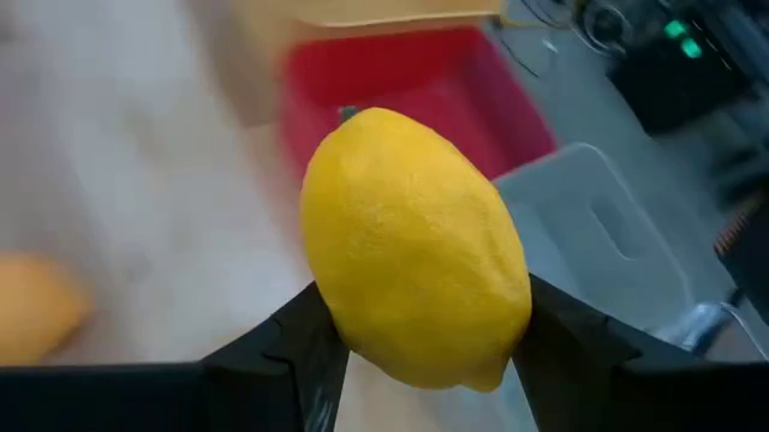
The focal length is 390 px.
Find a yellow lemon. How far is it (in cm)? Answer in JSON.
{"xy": [415, 251], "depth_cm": 7.7}
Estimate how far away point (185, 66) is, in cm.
26.8
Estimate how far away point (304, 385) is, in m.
0.07
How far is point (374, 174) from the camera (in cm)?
7.7
